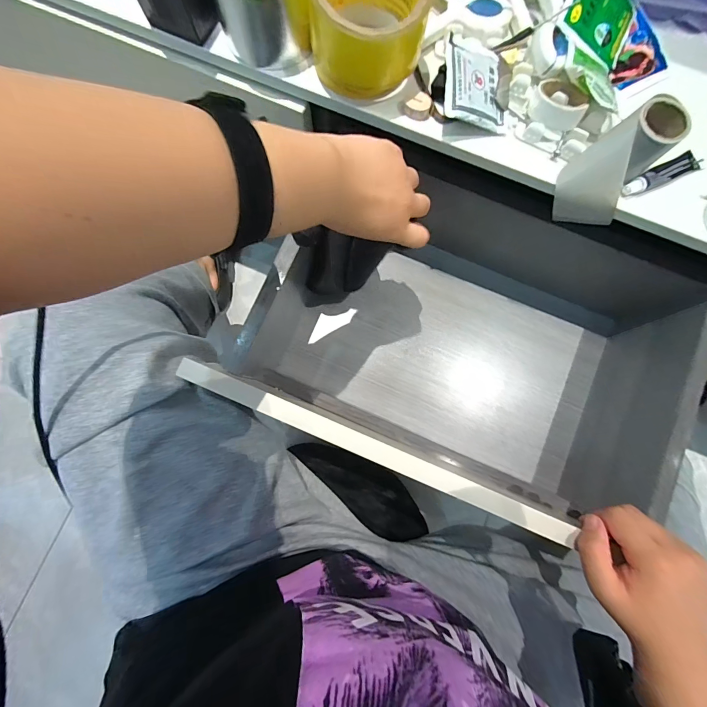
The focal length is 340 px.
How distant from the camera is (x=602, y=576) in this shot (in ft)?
0.87

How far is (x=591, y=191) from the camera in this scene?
307 millimetres

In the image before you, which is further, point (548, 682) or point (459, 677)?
point (548, 682)

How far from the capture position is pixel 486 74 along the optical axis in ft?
0.99

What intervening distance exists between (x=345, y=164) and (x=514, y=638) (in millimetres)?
466

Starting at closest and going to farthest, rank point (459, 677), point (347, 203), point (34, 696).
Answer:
point (459, 677) < point (347, 203) < point (34, 696)

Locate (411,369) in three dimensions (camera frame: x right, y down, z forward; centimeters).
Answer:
(8.3, 2.3, 49.1)

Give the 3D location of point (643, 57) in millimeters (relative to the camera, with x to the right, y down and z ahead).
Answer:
(274, -279, 323)

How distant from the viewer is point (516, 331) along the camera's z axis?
49.6cm

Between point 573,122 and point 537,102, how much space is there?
39 mm

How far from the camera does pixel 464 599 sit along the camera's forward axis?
363 millimetres

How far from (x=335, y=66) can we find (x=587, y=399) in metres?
0.50

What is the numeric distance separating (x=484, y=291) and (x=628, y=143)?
9.73 inches

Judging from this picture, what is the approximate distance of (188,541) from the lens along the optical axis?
310mm

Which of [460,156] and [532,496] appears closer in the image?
[460,156]

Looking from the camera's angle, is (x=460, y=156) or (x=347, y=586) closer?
(x=347, y=586)

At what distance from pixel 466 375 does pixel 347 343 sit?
6.97 inches

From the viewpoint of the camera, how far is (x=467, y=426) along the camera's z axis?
0.48m

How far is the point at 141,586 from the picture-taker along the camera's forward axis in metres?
0.30

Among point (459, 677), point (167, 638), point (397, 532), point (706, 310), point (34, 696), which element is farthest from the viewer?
point (34, 696)

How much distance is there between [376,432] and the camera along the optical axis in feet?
1.37

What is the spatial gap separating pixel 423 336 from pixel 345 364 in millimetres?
119

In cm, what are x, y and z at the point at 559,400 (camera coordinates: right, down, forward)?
(29.0, 6.6, 48.4)
